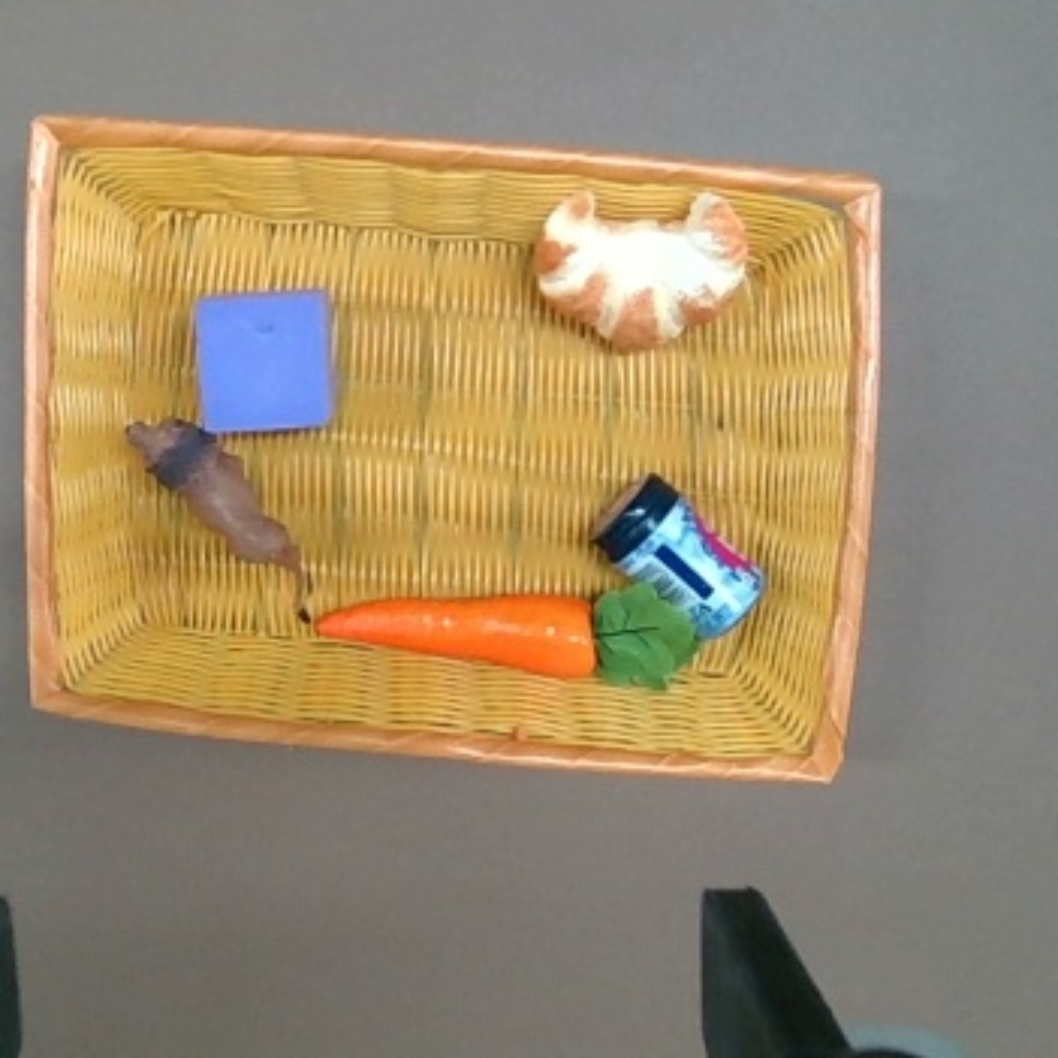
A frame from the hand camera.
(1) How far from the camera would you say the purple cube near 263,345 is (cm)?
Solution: 54.1
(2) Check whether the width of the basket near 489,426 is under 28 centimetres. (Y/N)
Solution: N
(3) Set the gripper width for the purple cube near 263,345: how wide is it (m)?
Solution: 0.061
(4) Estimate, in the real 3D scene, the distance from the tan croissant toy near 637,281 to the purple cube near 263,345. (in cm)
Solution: 17.5
